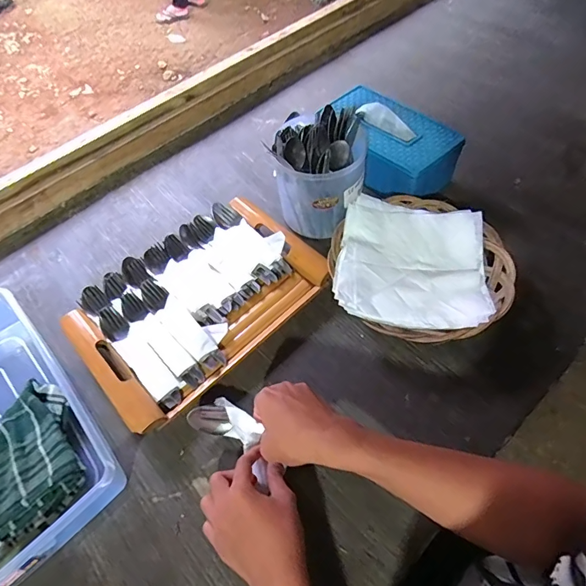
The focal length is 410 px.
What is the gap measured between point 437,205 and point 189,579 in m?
0.58

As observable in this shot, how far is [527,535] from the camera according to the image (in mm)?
339

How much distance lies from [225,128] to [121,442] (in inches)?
26.14

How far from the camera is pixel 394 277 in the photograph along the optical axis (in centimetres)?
58.7

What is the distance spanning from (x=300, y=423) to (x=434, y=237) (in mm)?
364

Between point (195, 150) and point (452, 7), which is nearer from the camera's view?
point (195, 150)

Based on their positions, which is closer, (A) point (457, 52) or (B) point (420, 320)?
(B) point (420, 320)

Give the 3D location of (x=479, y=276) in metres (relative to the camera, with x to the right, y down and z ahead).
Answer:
(0.263, -0.023, 0.580)

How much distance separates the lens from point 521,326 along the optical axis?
561mm

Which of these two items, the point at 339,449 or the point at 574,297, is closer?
the point at 339,449

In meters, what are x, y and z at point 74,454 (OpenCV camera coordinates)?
(-0.260, 0.193, 0.489)

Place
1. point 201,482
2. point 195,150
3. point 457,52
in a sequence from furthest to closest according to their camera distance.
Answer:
1. point 457,52
2. point 195,150
3. point 201,482

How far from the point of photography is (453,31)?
981 millimetres

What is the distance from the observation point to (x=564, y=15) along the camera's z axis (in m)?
1.01

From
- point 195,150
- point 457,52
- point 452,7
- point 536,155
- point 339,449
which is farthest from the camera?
point 452,7

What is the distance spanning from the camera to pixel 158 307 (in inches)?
22.88

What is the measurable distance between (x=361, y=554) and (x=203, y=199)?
0.60 m

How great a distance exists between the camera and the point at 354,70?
97.8cm

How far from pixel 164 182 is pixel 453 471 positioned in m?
0.69

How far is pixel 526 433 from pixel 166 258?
1353mm

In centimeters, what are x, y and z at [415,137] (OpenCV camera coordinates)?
(19.7, -25.0, 66.0)

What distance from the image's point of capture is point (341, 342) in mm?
569

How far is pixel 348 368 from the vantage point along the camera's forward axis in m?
0.54
